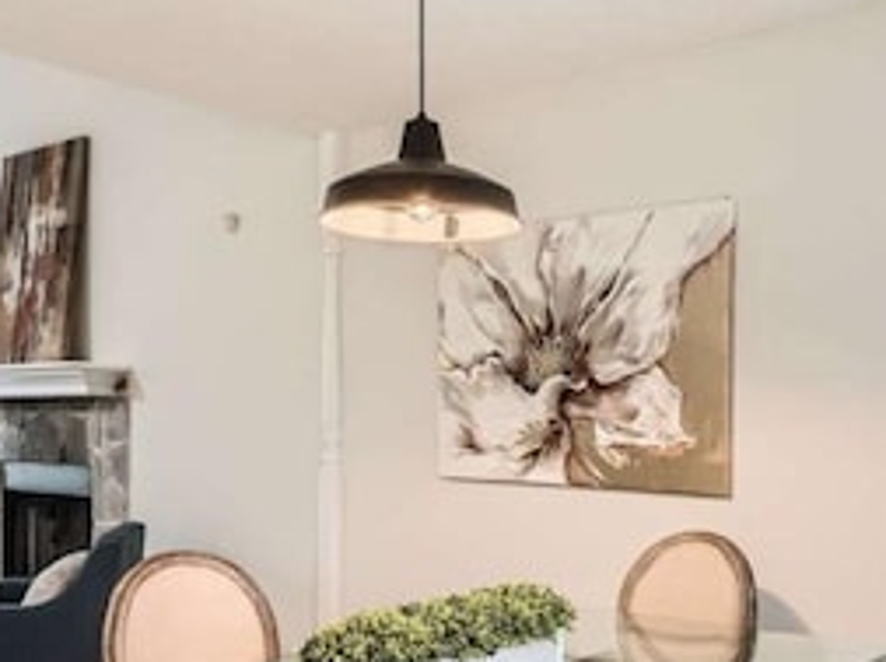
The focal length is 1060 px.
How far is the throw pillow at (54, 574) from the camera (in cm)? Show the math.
Edge pixels: (26, 606), (84, 549)
Actual size ≈ 32.6 cm
Apparent size = √((84 - 26)² + (606 - 549)²) = 81 px
Depth = focal length × actual size / apparent size = 1060 × 32.6 / 81 = 426.6 cm
